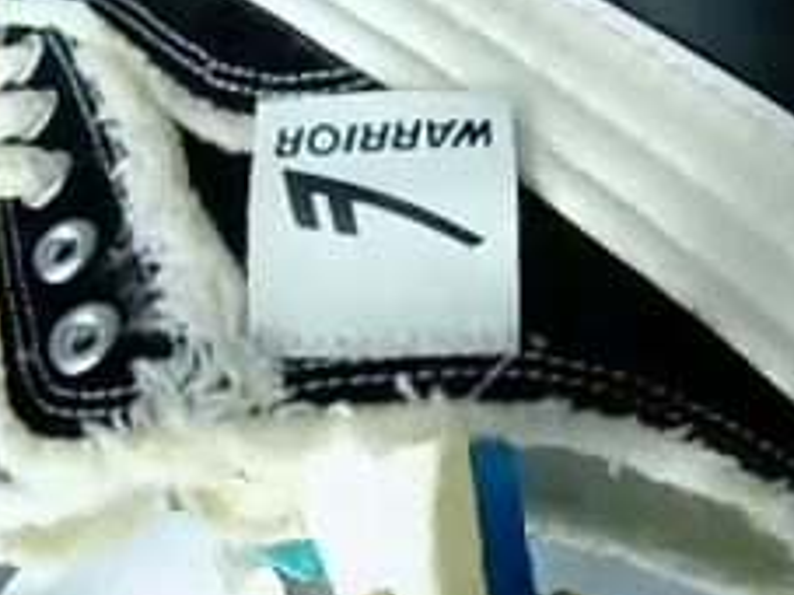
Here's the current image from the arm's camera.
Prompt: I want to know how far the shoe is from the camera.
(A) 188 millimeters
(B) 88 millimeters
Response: B

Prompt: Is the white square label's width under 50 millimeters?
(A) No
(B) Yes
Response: B

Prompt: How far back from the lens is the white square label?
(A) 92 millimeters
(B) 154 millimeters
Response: A

